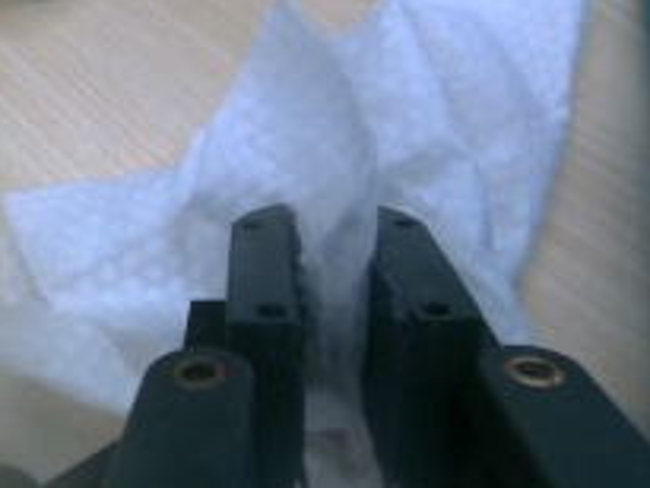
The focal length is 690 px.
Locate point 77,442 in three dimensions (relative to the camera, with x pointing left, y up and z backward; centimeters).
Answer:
(3.4, -2.7, -9.2)

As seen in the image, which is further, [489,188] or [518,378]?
[489,188]

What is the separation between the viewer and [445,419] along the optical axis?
7.2 cm

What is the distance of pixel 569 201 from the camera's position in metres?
0.13

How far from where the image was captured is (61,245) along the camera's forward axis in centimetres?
9.8

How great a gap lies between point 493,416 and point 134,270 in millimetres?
55

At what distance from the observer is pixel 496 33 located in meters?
0.13

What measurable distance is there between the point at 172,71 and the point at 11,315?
0.06 metres

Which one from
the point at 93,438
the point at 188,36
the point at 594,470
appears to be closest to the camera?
the point at 594,470

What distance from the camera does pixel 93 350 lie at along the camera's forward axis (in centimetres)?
9.2

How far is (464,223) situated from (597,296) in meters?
0.04

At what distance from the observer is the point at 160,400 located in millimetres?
62

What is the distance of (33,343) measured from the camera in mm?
95

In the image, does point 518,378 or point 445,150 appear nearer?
point 518,378

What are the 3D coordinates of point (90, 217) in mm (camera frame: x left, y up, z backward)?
(35, 4, -100)

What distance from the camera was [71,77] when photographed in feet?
0.44

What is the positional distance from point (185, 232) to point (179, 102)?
0.148 ft

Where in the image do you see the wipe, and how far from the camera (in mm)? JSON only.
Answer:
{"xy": [416, 96], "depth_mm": 110}
